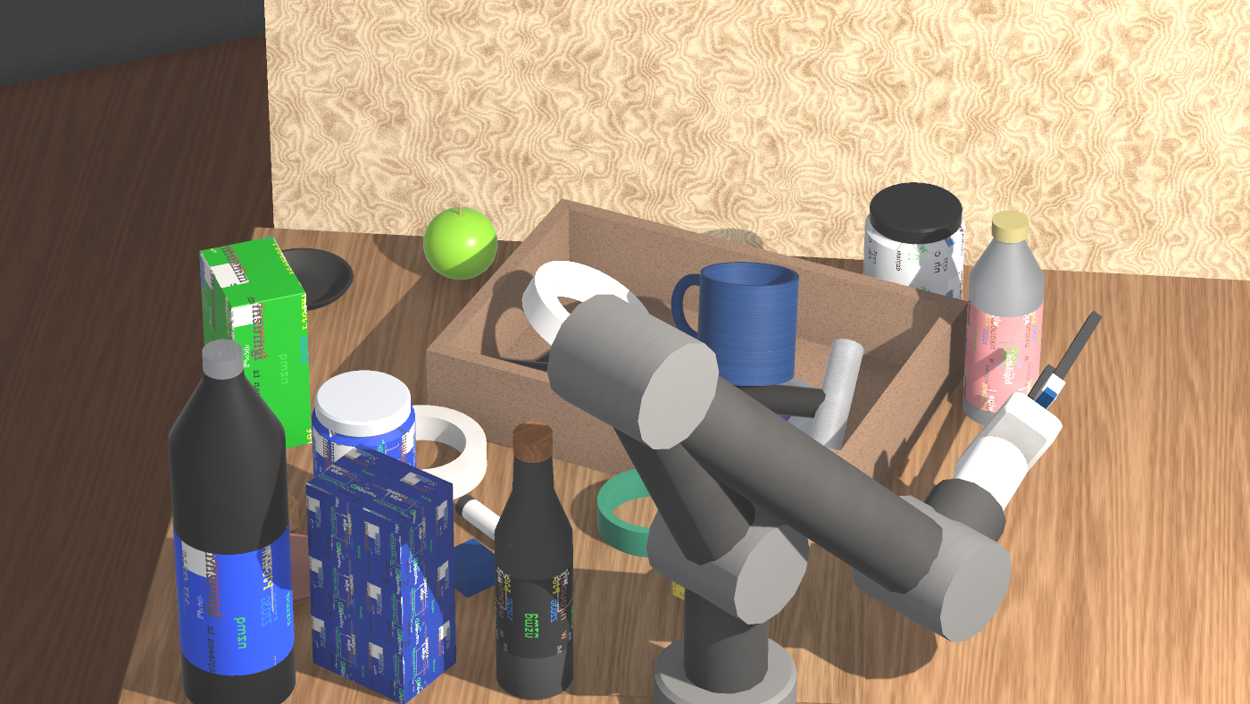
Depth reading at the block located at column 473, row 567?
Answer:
about 12.7 feet
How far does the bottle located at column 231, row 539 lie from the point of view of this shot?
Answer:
about 12.0 feet
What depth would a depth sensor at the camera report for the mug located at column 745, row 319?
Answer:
about 13.1 feet
